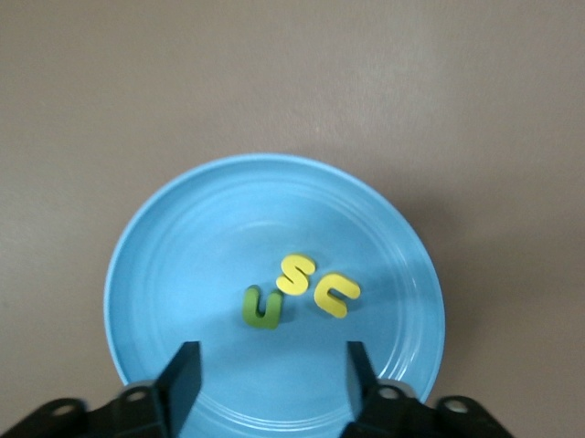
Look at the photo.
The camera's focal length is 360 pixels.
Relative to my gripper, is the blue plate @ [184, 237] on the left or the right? left
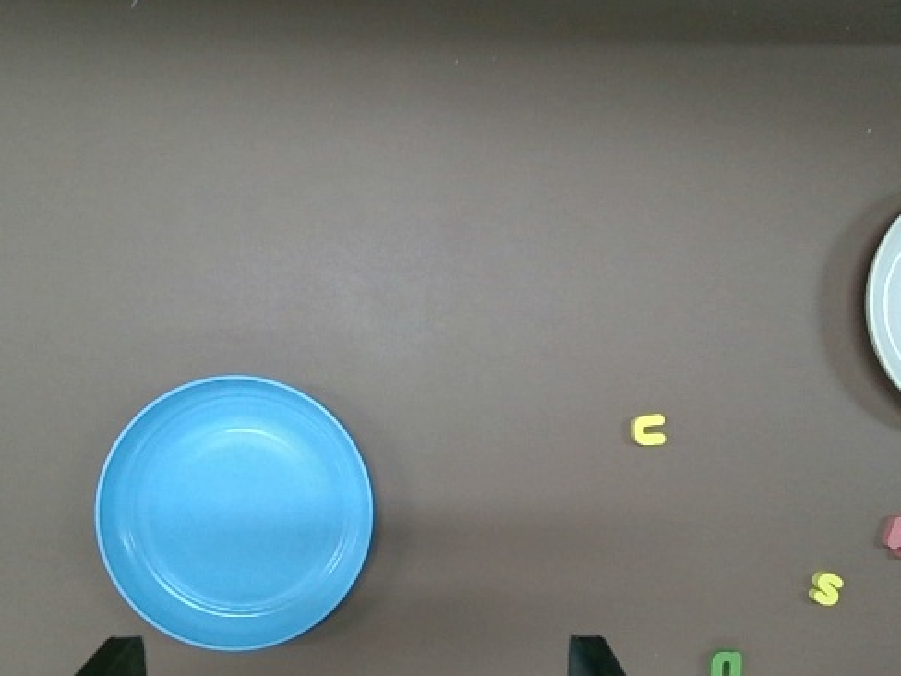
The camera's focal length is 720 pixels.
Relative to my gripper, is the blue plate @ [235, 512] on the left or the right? left
